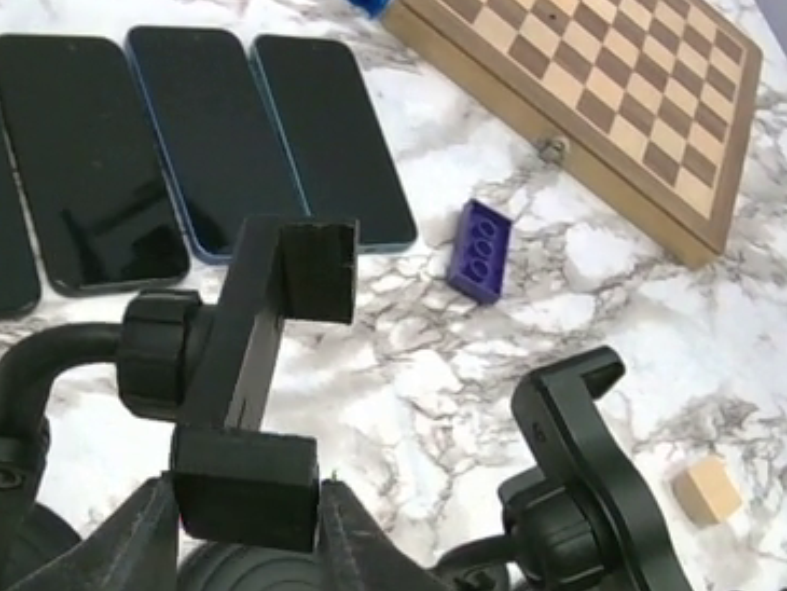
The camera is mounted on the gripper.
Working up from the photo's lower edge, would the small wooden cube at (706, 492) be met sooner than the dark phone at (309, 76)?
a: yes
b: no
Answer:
a
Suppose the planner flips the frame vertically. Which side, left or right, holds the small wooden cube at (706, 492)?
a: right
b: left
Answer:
a
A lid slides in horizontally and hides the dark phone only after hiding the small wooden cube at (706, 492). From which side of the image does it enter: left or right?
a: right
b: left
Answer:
a
